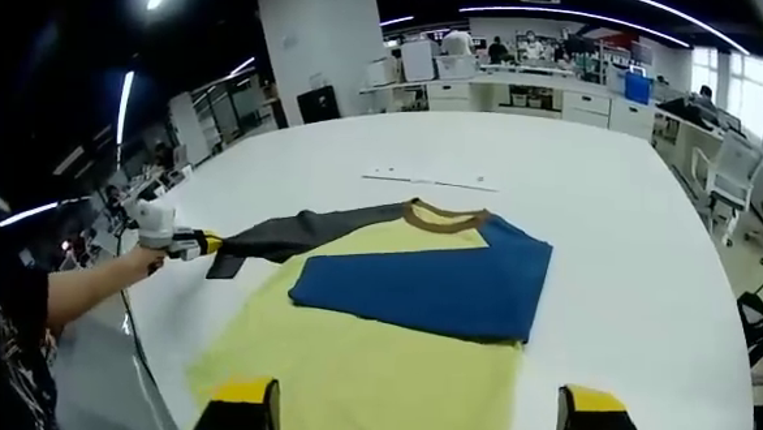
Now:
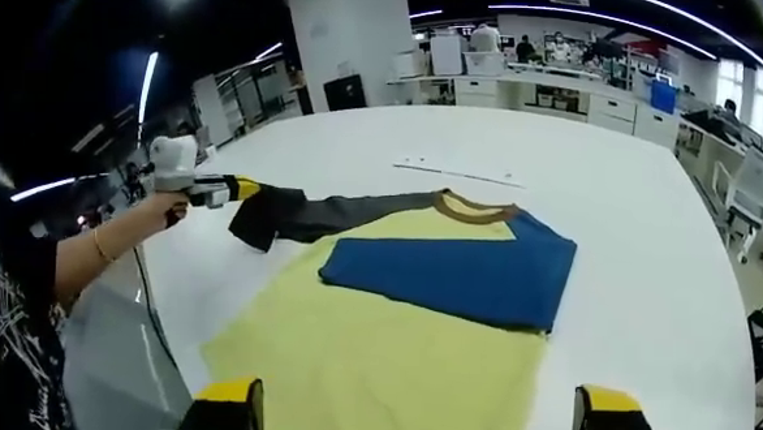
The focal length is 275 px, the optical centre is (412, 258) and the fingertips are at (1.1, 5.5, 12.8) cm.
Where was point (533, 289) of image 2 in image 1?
[507, 298]
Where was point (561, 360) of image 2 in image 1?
[540, 368]
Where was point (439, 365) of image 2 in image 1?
[412, 383]
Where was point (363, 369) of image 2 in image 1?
[336, 391]
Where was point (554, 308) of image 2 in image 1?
[529, 316]
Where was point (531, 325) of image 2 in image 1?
[507, 336]
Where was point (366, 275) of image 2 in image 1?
[335, 294]
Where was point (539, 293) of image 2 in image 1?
[514, 302]
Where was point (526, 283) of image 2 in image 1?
[499, 292]
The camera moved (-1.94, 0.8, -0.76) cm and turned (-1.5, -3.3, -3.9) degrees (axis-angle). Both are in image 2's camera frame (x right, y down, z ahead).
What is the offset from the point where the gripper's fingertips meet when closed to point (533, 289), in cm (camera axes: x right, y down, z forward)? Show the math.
Same point in image 1: (507, 298)
Lens distortion: too large to triangulate
Depth by eye ~ 28.0 cm
Right of the camera ~ 13.3 cm
Down from the camera ~ 3.5 cm
Offset = (right, down, depth) - fingertips = (13.3, 3.5, 28.0) - (1.1, 5.5, 12.8) = (12.2, -2.0, 15.2) cm
Would closing now pinch that exact spot? no
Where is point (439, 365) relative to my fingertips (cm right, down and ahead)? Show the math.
Same point in image 1: (412, 383)
Lens distortion: too large to triangulate
Depth by eye ~ 24.1 cm
Right of the camera ~ 2.5 cm
Down from the camera ~ 9.9 cm
Offset = (right, down, depth) - fingertips = (2.5, 9.9, 24.1) - (1.1, 5.5, 12.8) = (1.4, 4.4, 11.3) cm
Would closing now pinch that exact spot? no
